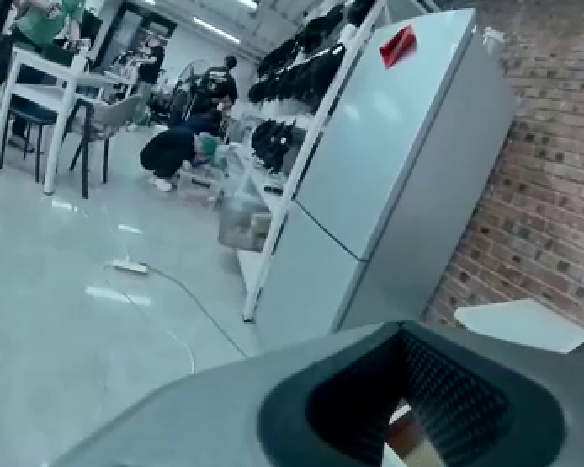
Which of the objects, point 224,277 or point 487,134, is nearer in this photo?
point 487,134

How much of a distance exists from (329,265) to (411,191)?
0.363 metres

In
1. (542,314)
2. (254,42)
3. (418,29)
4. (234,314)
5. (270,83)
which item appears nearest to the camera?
(542,314)

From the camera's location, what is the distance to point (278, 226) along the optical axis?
1.231 metres

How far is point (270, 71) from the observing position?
2.758m

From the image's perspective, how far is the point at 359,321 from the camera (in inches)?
34.28

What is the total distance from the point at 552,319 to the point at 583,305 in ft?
0.492

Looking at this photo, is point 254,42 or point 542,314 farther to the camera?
point 254,42

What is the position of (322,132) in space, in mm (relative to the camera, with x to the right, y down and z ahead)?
(116, -451, 1099)

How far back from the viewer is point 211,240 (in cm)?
208.7

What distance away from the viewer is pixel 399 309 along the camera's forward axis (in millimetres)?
960

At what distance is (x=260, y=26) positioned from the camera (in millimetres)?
4026

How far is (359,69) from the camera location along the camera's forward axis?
3.056 feet

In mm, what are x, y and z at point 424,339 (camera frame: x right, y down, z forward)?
(48, 43, 87)

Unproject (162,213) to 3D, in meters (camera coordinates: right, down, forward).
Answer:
(-1.077, -0.145, 2.192)

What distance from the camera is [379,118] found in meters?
0.751

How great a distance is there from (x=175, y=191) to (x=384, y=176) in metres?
2.477

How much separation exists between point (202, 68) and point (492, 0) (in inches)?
166.49

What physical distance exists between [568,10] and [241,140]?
344.6cm

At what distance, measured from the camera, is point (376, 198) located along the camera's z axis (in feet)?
2.311

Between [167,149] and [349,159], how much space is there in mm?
2327

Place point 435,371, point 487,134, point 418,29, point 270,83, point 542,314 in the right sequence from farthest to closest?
point 270,83
point 487,134
point 418,29
point 542,314
point 435,371
